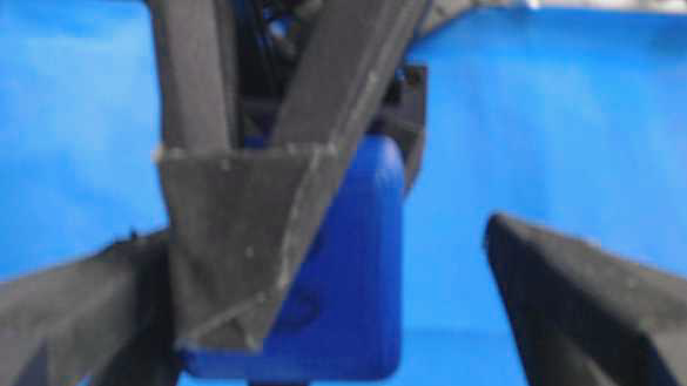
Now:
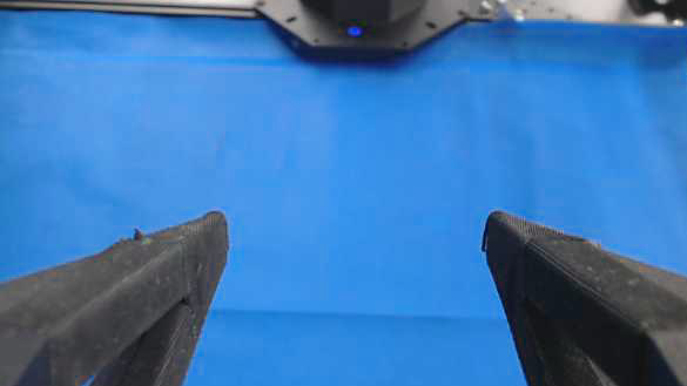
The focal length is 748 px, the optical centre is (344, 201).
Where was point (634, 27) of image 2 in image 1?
[653, 13]
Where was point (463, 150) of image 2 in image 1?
[473, 146]
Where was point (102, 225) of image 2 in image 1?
[94, 228]
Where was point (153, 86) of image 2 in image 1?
[148, 75]
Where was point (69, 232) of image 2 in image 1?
[60, 235]
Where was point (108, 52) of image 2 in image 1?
[101, 38]
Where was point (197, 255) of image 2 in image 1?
on the gripper
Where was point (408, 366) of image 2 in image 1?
[414, 382]
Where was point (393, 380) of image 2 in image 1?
out of view
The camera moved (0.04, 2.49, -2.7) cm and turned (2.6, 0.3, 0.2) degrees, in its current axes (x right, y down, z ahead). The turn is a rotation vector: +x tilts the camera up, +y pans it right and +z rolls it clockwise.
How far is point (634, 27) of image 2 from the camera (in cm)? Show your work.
Same point in image 1: (653, 13)
Lens distortion: small
Corrected for the turn = (653, 13) rotated by (-2.6, -0.3, -0.2) degrees = (645, 48)
Disparity in y = 48 - 27 = 21 px
Pixels from centre = 48 - 201 = -153 px
Depth = (focal length × move down - pixels from centre × move ahead) / disparity = (748 × 2.49 - (-153) × (-2.7)) / 21 = (1862.52 - 413.1) / 21 = 1449.42 / 21 = 69.0 cm
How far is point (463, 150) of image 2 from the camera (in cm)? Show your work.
Same point in image 1: (473, 146)
Lens distortion: small
Corrected for the turn = (473, 146) rotated by (-2.6, -0.3, -0.2) degrees = (469, 180)
Disparity in y = 180 - 150 = 30 px
Pixels from centre = 180 - 201 = -21 px
Depth = (focal length × move down - pixels from centre × move ahead) / disparity = (748 × 2.49 - (-21) × (-2.7)) / 30 = (1862.52 - 56.7) / 30 = 1805.82 / 30 = 60.2 cm
